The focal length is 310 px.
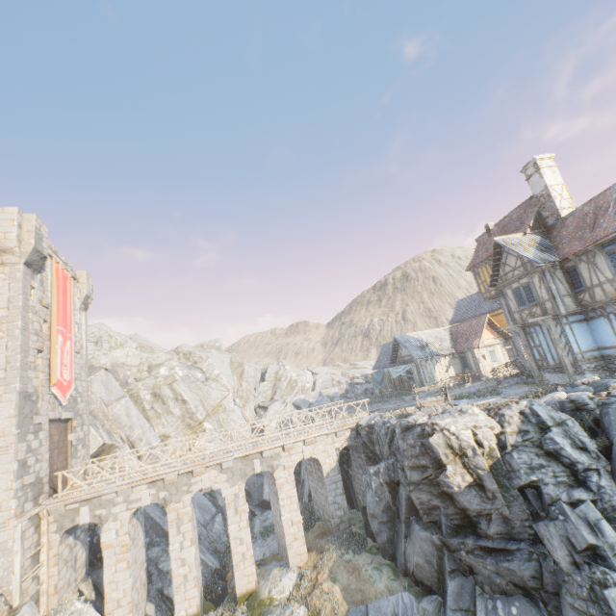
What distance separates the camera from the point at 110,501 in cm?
1598

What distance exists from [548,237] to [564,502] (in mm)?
16832

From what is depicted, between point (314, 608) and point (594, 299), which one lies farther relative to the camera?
point (594, 299)

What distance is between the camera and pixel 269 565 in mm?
19016

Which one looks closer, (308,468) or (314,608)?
(314,608)

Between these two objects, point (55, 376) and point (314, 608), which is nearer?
point (314, 608)

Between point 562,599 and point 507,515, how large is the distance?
240 cm

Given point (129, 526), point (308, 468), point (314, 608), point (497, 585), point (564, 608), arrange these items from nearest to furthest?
point (564, 608), point (497, 585), point (314, 608), point (129, 526), point (308, 468)

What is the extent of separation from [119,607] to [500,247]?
1180 inches

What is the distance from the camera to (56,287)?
61.1ft

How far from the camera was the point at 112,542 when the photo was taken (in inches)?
610

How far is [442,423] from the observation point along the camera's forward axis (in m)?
13.7

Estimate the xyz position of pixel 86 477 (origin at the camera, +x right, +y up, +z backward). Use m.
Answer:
(-13.76, -10.54, -19.11)

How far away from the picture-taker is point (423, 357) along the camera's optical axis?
31.5 metres

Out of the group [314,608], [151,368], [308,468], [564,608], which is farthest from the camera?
[151,368]

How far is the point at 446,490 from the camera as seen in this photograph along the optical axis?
13188mm

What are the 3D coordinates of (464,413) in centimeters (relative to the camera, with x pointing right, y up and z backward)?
(699, -471, -1377)

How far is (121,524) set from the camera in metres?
15.9

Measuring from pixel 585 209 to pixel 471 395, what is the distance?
13.1 metres

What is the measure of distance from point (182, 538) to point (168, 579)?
575cm

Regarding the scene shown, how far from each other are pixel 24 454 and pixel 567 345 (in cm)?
2875

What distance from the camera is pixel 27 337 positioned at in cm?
1547

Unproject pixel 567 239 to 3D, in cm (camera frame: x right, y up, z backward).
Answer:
(1555, 413, -1847)
